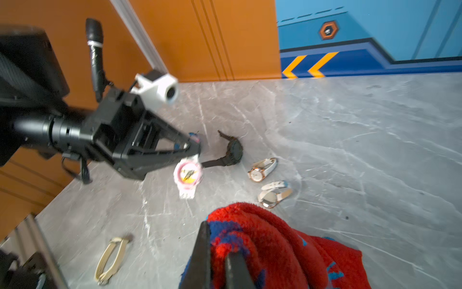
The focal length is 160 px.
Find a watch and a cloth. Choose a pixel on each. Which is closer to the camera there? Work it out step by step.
Watch: at (262, 167), depth ≈ 36.1 cm
Cloth: at (259, 239), depth ≈ 8.4 cm
Compare the depths: 8.4 < 36.1
Closer: cloth
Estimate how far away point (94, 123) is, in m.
0.152
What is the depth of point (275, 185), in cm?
27.4
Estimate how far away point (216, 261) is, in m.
0.068
